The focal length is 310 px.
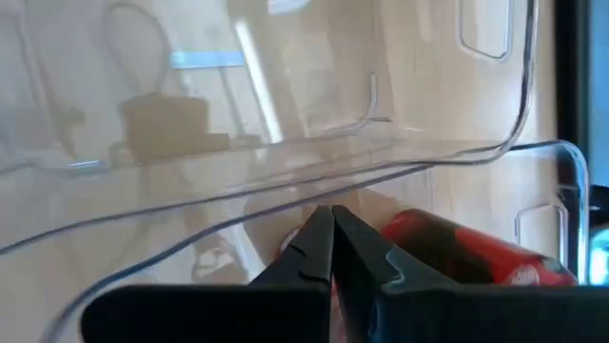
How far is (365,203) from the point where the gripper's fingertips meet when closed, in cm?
14.4

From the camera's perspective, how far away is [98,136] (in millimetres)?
175

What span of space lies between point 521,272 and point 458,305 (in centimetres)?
15.3

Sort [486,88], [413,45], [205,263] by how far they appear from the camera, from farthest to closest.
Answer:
[486,88]
[413,45]
[205,263]

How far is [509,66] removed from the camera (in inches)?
11.08

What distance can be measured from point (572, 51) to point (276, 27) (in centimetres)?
28.8

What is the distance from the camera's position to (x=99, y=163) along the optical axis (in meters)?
0.18

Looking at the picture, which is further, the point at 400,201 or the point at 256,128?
the point at 400,201

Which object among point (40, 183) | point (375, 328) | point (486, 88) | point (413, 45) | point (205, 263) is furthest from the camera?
point (486, 88)

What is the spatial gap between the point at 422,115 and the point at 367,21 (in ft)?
0.29

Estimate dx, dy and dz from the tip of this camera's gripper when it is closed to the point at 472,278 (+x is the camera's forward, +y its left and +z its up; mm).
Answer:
(59, -81, -39)

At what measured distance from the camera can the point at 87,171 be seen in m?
0.18

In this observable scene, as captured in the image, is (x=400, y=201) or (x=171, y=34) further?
(x=400, y=201)

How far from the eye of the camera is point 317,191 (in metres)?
0.23

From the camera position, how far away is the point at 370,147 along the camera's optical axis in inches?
9.49

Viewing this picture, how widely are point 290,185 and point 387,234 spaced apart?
0.296ft

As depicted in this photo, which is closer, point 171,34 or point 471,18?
point 171,34

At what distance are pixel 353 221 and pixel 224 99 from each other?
13.7cm

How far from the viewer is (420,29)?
24.1 cm

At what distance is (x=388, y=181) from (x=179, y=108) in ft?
0.54

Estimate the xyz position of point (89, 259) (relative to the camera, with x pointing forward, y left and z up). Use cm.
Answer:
(18.2, 12.7, -5.2)

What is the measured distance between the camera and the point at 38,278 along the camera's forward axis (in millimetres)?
174

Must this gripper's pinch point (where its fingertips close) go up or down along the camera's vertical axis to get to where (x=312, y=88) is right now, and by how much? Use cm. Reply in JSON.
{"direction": "up", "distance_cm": 7.7}

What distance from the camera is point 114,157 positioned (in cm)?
18.0

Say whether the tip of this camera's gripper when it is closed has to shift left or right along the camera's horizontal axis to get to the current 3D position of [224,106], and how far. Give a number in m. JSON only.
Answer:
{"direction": "left", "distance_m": 0.062}

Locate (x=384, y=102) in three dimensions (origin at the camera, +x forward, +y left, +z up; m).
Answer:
(0.240, -0.063, 0.054)

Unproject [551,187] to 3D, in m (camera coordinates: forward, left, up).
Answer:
(0.330, -0.267, -0.016)
